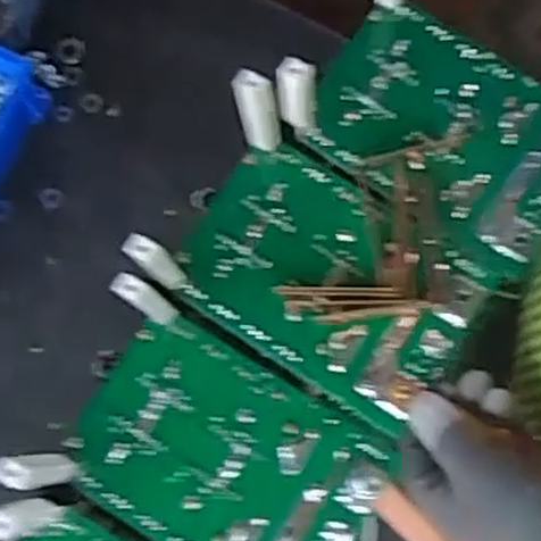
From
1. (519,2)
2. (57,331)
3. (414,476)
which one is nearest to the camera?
(414,476)

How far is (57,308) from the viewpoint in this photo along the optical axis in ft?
2.112

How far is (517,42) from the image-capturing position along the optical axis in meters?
1.419

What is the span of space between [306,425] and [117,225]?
24.8 cm

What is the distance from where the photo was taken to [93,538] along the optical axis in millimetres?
488

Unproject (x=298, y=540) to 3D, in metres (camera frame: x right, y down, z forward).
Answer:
(0.016, 0.150, 0.482)

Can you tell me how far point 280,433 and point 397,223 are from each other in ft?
0.459

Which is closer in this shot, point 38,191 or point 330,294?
point 330,294

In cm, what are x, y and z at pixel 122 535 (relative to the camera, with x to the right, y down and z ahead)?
(-8.2, 14.7, 48.8)

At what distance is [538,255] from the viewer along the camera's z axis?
51.0 cm

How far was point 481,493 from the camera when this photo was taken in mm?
441

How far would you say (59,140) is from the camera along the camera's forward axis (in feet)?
2.201

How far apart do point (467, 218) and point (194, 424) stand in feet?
0.653

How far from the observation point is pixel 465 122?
51.8 cm

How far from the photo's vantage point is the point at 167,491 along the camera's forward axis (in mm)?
491

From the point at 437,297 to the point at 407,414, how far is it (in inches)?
2.77

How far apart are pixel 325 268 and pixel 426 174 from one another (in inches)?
3.28

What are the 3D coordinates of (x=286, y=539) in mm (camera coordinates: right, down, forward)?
(9, 149, 483)

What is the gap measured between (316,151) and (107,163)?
0.698 feet

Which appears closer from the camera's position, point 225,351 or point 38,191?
point 225,351

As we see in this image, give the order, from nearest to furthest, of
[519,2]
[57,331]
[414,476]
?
1. [414,476]
2. [57,331]
3. [519,2]

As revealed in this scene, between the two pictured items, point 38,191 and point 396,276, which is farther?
point 38,191

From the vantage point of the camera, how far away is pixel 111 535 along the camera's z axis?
48.8 centimetres
